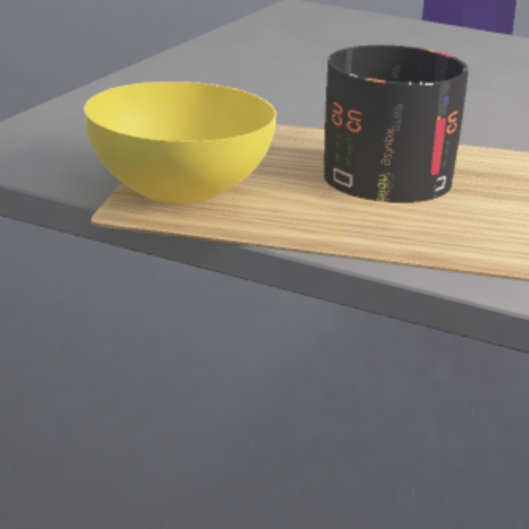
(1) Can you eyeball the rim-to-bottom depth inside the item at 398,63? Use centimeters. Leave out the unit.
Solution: 9.5
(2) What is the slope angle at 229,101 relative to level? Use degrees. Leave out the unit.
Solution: 83
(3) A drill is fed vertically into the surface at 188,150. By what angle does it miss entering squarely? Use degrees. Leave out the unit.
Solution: 87
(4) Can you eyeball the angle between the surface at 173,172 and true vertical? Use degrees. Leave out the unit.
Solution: 23
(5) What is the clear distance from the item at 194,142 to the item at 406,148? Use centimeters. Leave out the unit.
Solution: 4.6
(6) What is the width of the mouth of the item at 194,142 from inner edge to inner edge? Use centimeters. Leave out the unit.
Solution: 14.7
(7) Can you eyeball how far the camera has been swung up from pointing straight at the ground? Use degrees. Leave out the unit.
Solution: 66
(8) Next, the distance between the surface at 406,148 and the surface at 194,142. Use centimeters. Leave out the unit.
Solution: 17.6
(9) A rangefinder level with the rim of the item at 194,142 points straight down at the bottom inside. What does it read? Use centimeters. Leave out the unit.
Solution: 6.2
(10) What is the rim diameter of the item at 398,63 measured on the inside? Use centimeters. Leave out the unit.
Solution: 10.5
